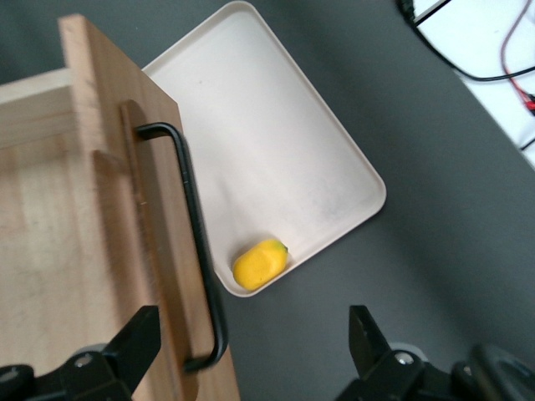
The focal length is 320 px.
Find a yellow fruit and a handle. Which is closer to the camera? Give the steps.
Yellow fruit: at (262, 262), depth: about 43.0 cm
Handle: at (156, 129), depth: about 20.7 cm
Depths: 20.7 < 43.0
Answer: handle
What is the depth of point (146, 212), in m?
0.191
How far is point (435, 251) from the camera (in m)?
0.440
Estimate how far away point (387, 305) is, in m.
0.447
